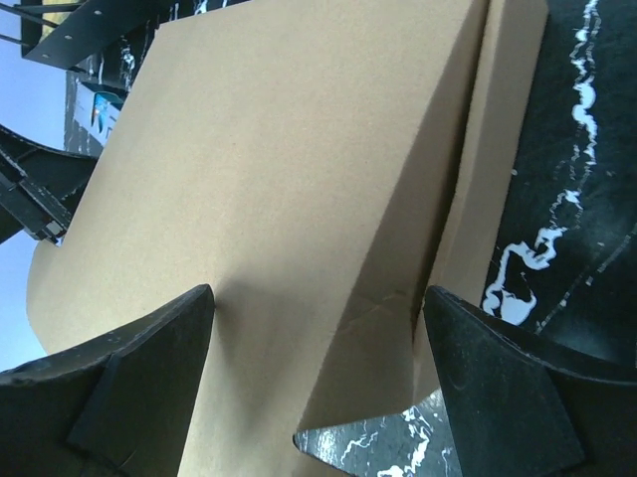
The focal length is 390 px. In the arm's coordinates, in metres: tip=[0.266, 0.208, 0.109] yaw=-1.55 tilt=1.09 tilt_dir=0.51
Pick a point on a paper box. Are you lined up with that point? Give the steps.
Paper box: at (280, 163)
Where the gripper would land if lowered straight down: (317, 293)
Error right in the picture ≈ -0.016 m
Error up in the picture ≈ 0.051 m
Picture right, in the arm's axes = (cos(yaw), sin(yaw)) = (cos(-1.55), sin(-1.55)) = (0.021, -1.000)
Picture up, in the arm's axes = (-sin(yaw), cos(yaw)) = (1.000, 0.021)
Move = error right × picture right + error up × picture up = -0.016 × (0.021, -1.000) + 0.051 × (1.000, 0.021) = (0.051, 0.017) m
Target = tip + move = (0.266, 0.208) + (0.051, 0.017) = (0.317, 0.225) m
Length of the move = √(0.051² + 0.017²) = 0.054 m
Lined up (within 0.02 m)? 0.054 ≥ 0.02, so no
